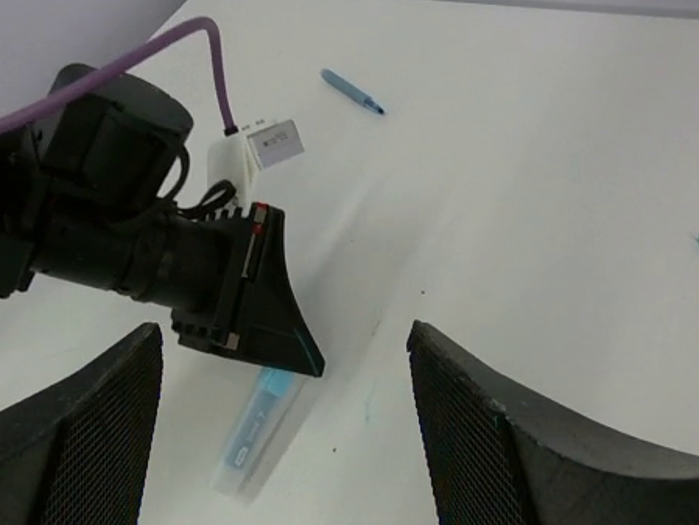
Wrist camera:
Guess how far the highlighter at x=259, y=427 is from the lens. I need it in cm. Number only.
Answer: 44.3
Next, the distance between the thin blue pen at x=352, y=92 and point x=645, y=264. I need it in cm. Number only.
Answer: 32.5
Point x=416, y=97 is less than 38 centimetres from camera, true?
Answer: Nope.
How much further from the lens than point x=128, y=98 is the thin blue pen at x=352, y=92 in cm? Number only.
Answer: 34.1
Estimate the camera's range to point x=16, y=94. I need it in cm. Number only.
Answer: 73.8
Of point x=597, y=357 and point x=305, y=306, which lies nearer to the camera?
Answer: point x=597, y=357
Give me the depth of point x=528, y=503. I need it in cm. Number only.
Answer: 8.0
Estimate the distance between the camera and point x=645, y=264. I need it in cm. Number only.
Answer: 44.7
